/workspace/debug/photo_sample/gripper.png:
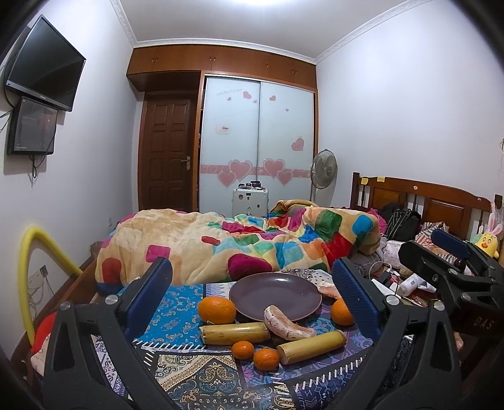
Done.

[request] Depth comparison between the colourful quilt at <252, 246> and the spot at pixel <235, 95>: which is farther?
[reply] The spot at pixel <235, 95>.
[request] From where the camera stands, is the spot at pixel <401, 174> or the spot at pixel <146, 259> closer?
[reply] The spot at pixel <146, 259>.
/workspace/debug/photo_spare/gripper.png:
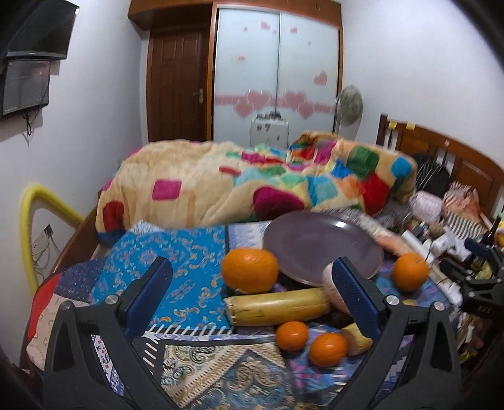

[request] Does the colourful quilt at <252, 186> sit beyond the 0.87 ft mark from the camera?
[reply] Yes.
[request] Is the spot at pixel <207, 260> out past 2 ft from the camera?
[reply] No.
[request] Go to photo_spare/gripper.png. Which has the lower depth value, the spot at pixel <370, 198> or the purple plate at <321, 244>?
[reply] The purple plate at <321, 244>.
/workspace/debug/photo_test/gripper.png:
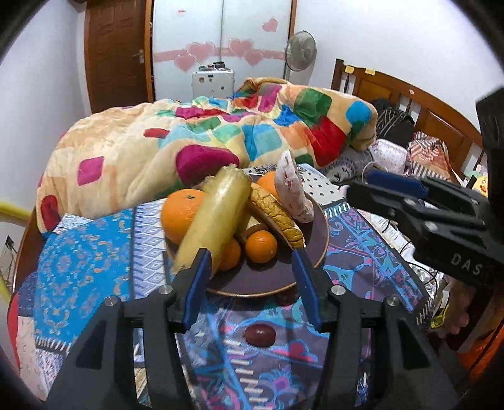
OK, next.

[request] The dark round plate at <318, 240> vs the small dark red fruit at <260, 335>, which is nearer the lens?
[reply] The small dark red fruit.
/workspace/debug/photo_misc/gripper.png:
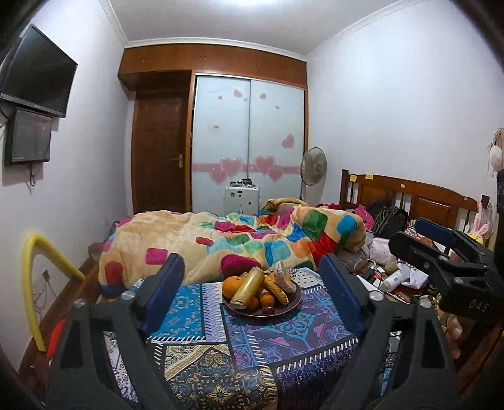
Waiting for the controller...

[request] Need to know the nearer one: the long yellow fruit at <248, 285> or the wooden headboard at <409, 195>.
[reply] The long yellow fruit.
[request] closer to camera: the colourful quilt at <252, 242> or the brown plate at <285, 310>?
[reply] The brown plate.
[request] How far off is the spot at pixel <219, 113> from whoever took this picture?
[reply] 6.9 ft.
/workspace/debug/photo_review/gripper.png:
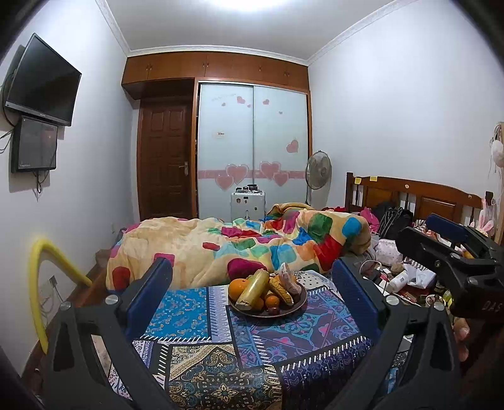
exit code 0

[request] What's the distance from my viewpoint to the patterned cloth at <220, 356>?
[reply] 0.9 ft.
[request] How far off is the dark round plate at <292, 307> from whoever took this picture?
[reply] 1.3 ft.
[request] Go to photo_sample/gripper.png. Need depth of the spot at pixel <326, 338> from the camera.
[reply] 0.7 ft.
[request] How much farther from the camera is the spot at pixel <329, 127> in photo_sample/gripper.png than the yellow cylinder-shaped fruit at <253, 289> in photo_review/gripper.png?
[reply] 5.6 ft.
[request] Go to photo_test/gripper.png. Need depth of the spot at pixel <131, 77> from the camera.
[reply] 5.4 ft.
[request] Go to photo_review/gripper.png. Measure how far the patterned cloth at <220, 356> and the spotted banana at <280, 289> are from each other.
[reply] 0.7 ft.
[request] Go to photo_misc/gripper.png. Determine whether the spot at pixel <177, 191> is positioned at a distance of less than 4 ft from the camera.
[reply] No.
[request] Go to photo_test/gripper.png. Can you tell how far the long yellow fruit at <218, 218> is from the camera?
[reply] 0.5 ft.
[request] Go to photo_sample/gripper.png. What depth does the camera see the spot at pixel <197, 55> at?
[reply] 5.9 ft.
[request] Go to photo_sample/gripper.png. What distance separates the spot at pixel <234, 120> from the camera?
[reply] 7.0 ft.
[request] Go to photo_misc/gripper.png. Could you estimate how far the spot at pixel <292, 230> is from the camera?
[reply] 3.5 ft.
